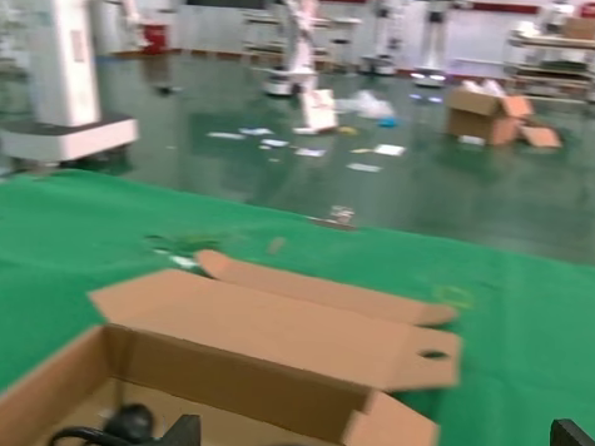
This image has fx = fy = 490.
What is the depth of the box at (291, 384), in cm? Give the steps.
Real size ≈ 30.4 cm
Opposite edges: (15, 384), (452, 384)
Size in pixels = 452 − 15 = 437 px
Depth = focal length × real size / size in pixels = 490 × 30.4 / 437 = 34.1 cm
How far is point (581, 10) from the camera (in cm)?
511.5
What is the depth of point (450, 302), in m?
0.556
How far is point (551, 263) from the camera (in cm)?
65.2
